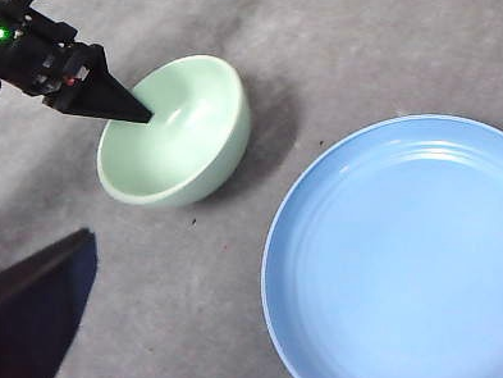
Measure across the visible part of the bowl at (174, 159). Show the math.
Physical size: about 13.3 cm
Opposite edges: (128, 202), (231, 67)
Apparent size = sqrt((231 - 128)^2 + (202 - 67)^2) = 170 px
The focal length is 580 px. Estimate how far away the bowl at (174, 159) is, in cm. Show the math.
Distance = focal length * physical size / apparent size = 580 * 13.3 / 170 = 45.4 cm
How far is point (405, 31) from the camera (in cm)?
49.2
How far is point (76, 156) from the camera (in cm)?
56.8
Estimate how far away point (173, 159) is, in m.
0.500
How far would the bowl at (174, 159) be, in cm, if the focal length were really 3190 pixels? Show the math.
Distance = focal length * physical size / apparent size = 3190 * 13.3 / 170 = 249.6 cm
